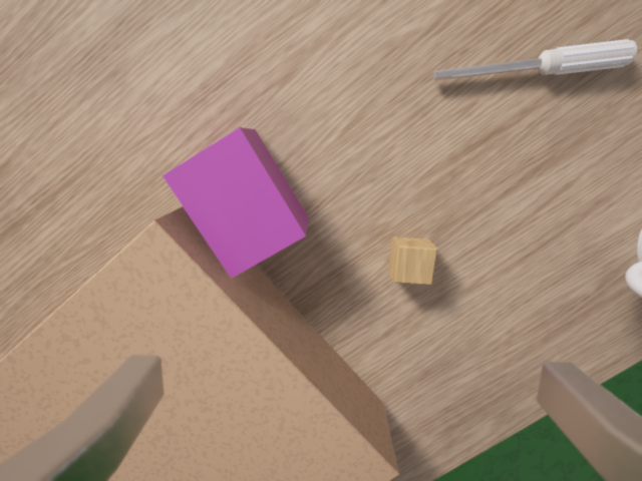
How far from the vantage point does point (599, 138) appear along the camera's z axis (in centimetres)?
25.6

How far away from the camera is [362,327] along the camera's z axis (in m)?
0.29

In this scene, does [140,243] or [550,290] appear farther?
[550,290]

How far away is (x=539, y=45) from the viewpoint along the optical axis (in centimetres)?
24.2

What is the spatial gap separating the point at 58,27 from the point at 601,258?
38.3 cm

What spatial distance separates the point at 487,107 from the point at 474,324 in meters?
0.15

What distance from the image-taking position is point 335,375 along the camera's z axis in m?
0.26

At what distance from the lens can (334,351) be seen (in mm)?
292

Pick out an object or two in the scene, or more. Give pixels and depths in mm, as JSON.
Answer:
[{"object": "box", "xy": [216, 366], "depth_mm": 222}, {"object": "block", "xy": [412, 261], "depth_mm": 251}, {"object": "screwdriver", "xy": [557, 61], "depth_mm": 231}]

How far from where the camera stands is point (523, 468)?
1411mm

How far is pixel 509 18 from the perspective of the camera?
0.783 ft

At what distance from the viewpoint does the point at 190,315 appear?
0.21 metres

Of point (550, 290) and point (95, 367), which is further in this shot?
point (550, 290)

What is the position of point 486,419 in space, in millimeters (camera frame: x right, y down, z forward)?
(128, 139, 309)

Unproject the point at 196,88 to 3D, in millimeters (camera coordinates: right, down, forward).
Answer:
(-79, -96, 250)

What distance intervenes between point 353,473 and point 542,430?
1450 millimetres

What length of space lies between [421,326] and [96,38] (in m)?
0.28
